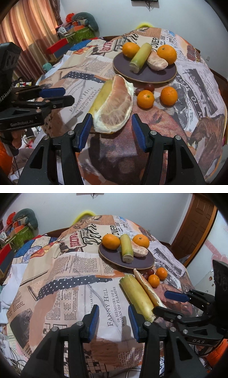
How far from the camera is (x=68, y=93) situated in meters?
0.208

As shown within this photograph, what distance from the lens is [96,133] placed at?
0.137 meters

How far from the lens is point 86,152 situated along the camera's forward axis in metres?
0.117

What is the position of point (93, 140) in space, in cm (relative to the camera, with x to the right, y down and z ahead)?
(-3.0, 7.6, 12.9)

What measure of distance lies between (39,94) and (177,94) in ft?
0.952

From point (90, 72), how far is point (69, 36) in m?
1.544

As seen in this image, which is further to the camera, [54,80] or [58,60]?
[58,60]

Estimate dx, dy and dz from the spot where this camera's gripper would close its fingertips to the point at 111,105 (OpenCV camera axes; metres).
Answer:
(-0.001, -0.020, 0.001)

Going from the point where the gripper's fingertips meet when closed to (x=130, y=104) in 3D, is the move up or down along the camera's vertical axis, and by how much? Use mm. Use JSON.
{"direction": "up", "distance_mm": 19}

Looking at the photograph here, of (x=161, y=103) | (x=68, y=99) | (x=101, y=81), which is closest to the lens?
(x=68, y=99)

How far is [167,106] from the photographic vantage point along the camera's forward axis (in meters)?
0.148

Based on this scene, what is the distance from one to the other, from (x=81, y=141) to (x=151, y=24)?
1.560 meters

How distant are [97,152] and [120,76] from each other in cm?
14.5

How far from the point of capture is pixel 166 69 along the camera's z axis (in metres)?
0.216

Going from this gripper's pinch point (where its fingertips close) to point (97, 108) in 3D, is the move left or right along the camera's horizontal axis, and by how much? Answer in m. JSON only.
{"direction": "left", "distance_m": 0.023}

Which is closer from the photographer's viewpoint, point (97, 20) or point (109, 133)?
point (109, 133)

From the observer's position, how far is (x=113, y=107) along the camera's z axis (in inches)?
5.10

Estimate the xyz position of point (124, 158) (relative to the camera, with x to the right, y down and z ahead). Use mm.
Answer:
(18, 92, 101)

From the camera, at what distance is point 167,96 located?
0.139 m

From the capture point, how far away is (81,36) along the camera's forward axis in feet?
4.020

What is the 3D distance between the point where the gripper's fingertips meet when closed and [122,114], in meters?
0.016

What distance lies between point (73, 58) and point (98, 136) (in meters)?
0.395

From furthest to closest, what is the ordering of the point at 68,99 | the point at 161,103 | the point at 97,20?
the point at 97,20
the point at 161,103
the point at 68,99

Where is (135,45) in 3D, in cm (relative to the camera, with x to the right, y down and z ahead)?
(7.6, -15.5, 24.3)

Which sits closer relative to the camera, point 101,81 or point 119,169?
point 119,169

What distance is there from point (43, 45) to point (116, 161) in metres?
1.973

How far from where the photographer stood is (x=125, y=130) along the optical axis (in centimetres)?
13.4
